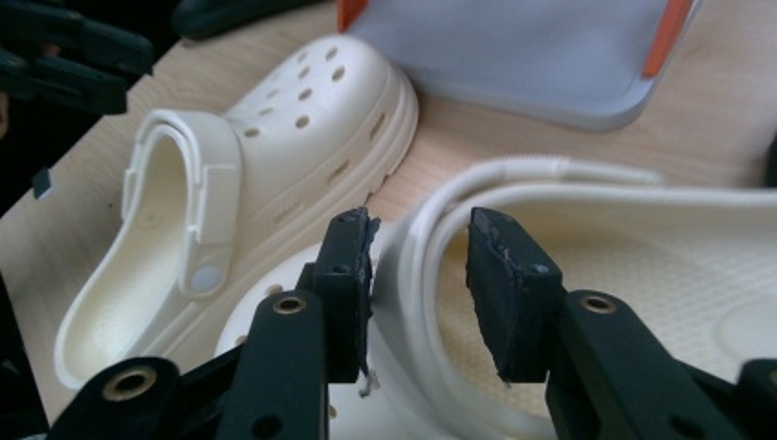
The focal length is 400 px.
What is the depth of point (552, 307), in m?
0.073
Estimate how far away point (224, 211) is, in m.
0.187
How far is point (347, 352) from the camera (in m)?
0.078
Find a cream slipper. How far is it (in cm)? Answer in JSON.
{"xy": [244, 176], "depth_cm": 19.4}
